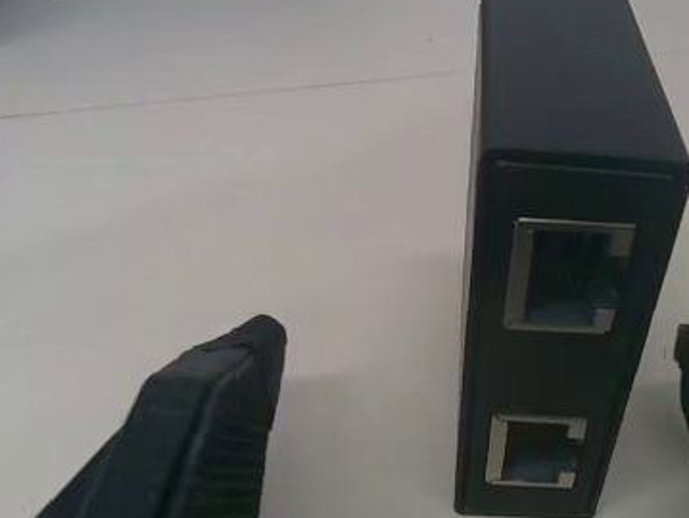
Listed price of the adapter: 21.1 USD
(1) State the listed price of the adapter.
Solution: The listed price of the adapter is 21.1 USD.
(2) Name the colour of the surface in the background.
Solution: White or light grey
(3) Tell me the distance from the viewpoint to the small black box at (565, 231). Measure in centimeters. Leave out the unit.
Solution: 7.7
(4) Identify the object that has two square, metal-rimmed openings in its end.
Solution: It is a black box-shaped device with two network-style ports.
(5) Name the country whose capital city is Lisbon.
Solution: Lisbon is the capital of Portugal.
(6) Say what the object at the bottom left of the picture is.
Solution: It is a black gripper finger.
